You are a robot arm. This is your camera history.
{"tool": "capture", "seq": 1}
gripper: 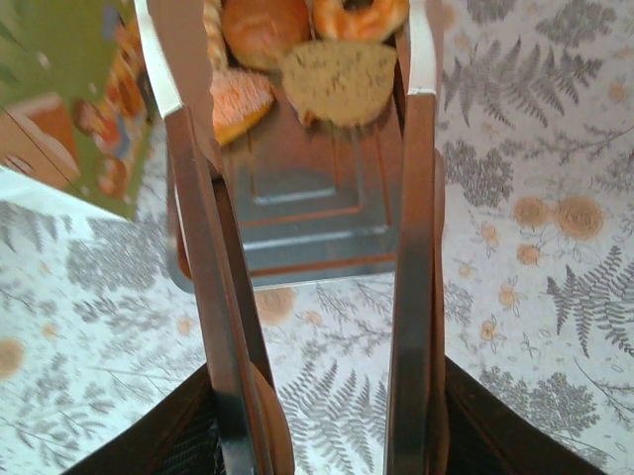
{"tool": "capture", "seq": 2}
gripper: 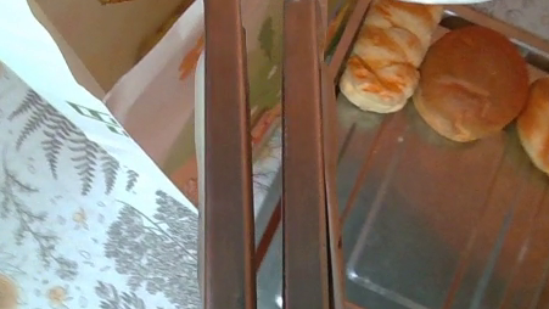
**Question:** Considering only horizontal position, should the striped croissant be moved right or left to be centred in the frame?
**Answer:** left

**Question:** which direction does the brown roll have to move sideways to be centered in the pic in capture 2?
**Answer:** left

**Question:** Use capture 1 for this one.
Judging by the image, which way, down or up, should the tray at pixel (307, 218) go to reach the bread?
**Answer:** up

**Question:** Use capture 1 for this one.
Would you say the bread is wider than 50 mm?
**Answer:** yes

